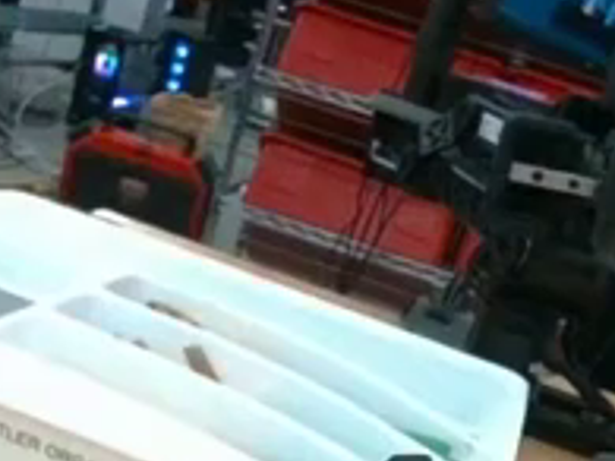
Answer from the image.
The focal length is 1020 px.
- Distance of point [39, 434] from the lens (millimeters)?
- Roughly 427 mm from the viewpoint.
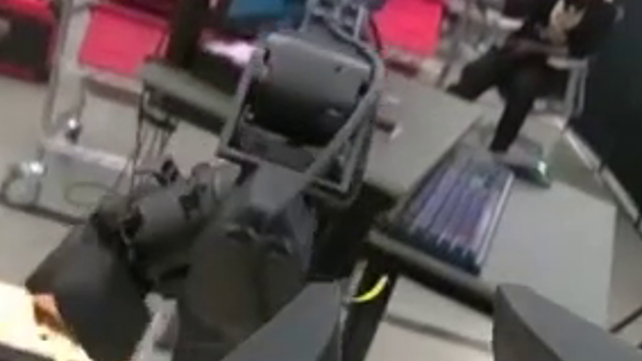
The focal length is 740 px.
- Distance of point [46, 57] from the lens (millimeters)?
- Roughly 3414 mm from the viewpoint.
